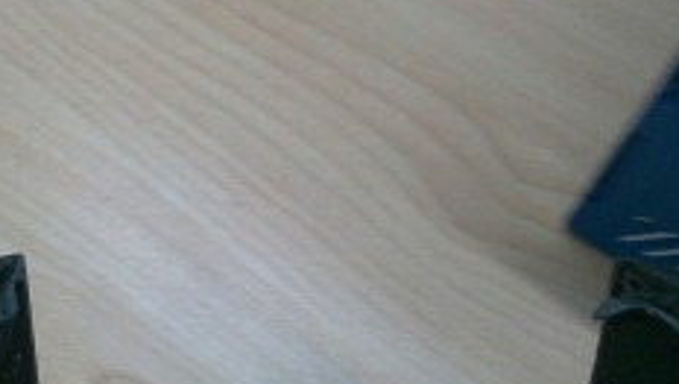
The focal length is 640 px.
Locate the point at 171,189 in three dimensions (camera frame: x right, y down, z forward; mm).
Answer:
(-49, -1, 179)

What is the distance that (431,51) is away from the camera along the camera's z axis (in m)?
0.218

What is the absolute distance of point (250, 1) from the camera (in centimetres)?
22.6

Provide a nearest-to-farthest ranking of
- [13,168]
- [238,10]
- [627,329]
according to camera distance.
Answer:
1. [627,329]
2. [13,168]
3. [238,10]

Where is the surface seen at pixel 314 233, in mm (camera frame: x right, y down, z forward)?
(-7, 11, 175)

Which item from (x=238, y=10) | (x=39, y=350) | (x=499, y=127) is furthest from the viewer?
(x=238, y=10)

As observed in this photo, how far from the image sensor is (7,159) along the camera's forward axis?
0.590 feet

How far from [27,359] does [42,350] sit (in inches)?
3.01

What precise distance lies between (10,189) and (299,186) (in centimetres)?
8.4

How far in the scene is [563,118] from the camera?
0.675 ft

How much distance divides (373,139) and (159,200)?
6.6 centimetres

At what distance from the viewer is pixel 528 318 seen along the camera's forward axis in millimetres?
166

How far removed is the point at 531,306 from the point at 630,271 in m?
0.080

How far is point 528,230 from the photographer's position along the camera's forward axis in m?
0.181

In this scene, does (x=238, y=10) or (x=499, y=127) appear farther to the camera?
(x=238, y=10)

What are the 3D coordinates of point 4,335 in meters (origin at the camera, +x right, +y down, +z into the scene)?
(-0.042, 0.018, 0.074)

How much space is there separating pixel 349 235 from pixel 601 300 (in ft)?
0.217

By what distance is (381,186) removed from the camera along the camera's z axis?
0.185 metres

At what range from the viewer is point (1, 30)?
21.1cm

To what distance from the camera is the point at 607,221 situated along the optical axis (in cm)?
17.0

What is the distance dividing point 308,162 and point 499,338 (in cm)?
7.1

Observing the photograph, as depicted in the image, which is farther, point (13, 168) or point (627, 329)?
point (13, 168)

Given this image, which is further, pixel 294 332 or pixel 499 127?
pixel 499 127
